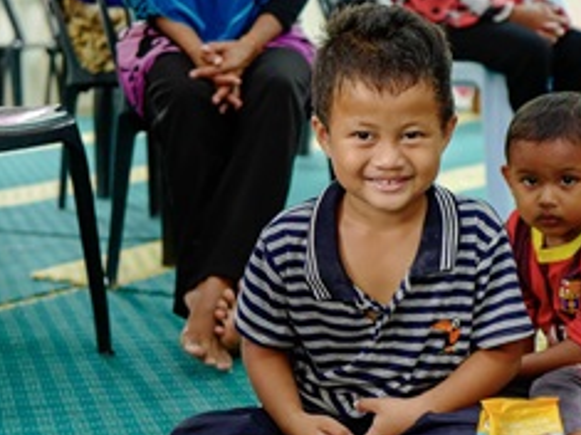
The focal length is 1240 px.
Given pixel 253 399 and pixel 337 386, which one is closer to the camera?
pixel 337 386

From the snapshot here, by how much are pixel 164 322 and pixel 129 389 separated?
45 centimetres

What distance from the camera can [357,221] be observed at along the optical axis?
152 cm

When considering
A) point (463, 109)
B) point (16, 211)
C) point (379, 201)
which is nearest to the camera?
point (379, 201)

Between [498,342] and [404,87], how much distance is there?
33cm

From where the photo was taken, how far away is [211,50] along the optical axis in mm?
2430

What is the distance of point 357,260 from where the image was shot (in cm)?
150

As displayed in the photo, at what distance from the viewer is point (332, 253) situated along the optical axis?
1.49 metres

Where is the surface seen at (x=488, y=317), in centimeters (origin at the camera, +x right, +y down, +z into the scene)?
(24, 12, 150)

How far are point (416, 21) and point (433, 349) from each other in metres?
0.40

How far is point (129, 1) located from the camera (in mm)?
2600

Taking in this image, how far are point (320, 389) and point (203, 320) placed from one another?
0.69 m

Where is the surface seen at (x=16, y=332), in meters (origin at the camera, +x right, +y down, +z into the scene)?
(-0.53, 0.22, 2.44)

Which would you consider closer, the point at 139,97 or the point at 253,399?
the point at 253,399

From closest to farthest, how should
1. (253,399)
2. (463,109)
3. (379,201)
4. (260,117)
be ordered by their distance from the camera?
(379,201) < (253,399) < (260,117) < (463,109)

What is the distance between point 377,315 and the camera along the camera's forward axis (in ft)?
4.91

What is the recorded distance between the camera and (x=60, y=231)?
142 inches

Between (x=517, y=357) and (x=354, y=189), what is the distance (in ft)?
0.96

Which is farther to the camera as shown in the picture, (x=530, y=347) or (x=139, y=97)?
(x=139, y=97)

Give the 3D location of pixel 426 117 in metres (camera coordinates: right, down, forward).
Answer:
(0.16, -0.12, 1.43)

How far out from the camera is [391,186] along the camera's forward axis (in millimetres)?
1431

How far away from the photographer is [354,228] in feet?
4.97

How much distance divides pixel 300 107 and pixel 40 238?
1.30 meters
